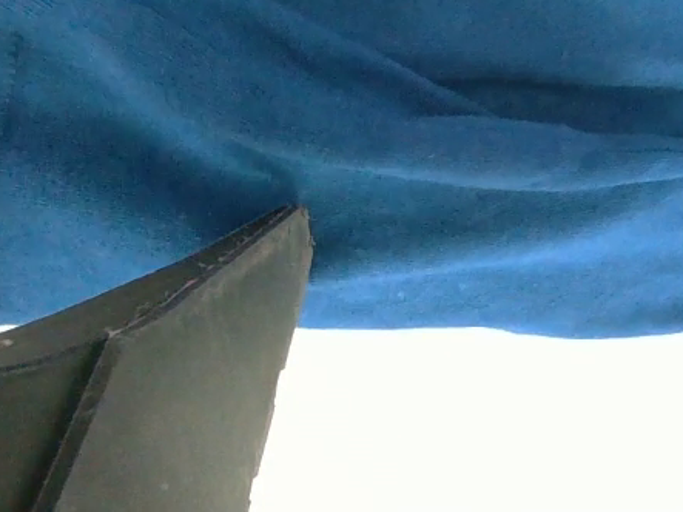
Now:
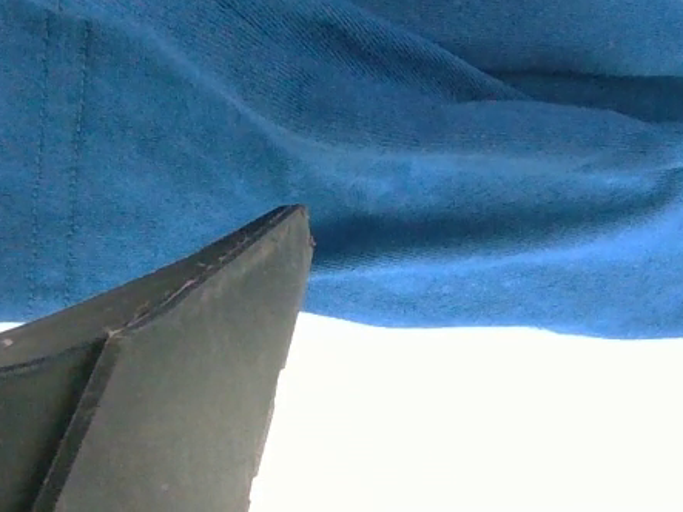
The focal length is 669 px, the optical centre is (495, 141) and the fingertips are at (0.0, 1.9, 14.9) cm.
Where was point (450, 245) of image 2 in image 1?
[404, 254]
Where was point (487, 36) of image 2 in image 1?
[439, 47]
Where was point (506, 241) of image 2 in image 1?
[459, 249]
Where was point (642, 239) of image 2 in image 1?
[595, 245]
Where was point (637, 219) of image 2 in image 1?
[590, 227]
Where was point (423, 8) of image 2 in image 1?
[372, 20]
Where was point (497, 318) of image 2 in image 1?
[453, 320]
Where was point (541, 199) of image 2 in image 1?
[494, 209]
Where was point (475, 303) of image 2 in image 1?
[431, 306]
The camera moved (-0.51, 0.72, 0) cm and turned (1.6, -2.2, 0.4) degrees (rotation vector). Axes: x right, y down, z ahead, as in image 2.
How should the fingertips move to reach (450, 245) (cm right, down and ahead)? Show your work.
In image 1: (404, 254)
Lens distortion: small
With the camera's turn undone = (404, 254) rotated by (-1.6, 2.2, -0.4) degrees = (430, 273)
Disparity in y = 273 − 245 = 28 px
Pixels from centre = 273 − 141 = 132 px
Depth = (focal length × move down − pixels from centre × move ahead) ÷ disparity = (669 × 0.72 − 132 × 0) ÷ 28 = (481.68 − 0) ÷ 28 = 481.68 ÷ 28 = 17.2 cm
Right of the camera = (x − centre x) × depth ÷ focal length = (450 − 495) × 17.2 ÷ 669 = -1.2 cm
Down from the camera = (y − centre y) × depth ÷ focal length = (245 − 141) × 17.2 ÷ 669 = 2.7 cm
Offset = (right, down, depth) − fingertips = (-1.2, 2.7, 17.2) − (0.0, 1.9, 14.9) = (-1.2, 0.8, 2.3) cm
Would the fingertips close on that exact spot? no
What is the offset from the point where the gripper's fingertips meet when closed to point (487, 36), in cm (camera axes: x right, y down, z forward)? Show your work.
In image 1: (439, 47)
Lens distortion: small
With the camera's turn undone = (439, 47) rotated by (-1.6, 2.2, -0.4) degrees = (464, 66)
Disparity in y = 66 − 36 = 30 px
Pixels from centre = 66 − 141 = -75 px
Depth = (focal length × move down − pixels from centre × move ahead) ÷ disparity = (669 × 0.72 − (-75) × 0) ÷ 30 = (481.68 − 0) ÷ 30 = 481.68 ÷ 30 = 16.1 cm
Right of the camera = (x − centre x) × depth ÷ focal length = (487 − 495) × 16.1 ÷ 669 = -0.2 cm
Down from the camera = (y − centre y) × depth ÷ focal length = (36 − 141) × 16.1 ÷ 669 = -2.5 cm
Offset = (right, down, depth) − fingertips = (-0.2, -2.5, 16.1) − (0.0, 1.9, 14.9) = (-0.2, -4.4, 1.2) cm
Would the fingertips close on that exact spot? no
